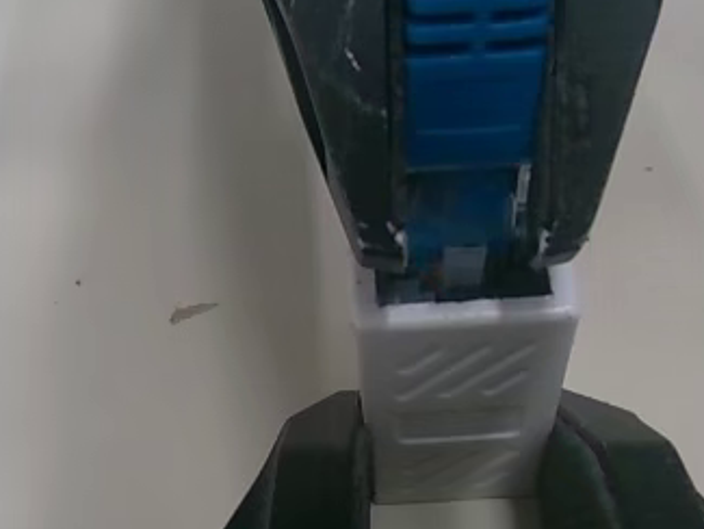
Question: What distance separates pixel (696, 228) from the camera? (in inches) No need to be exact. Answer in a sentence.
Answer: The estimated depth of pixel (696, 228) from the camera is 5 inches.

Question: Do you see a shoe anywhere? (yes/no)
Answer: No.

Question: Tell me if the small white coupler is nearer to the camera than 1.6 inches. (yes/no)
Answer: No.

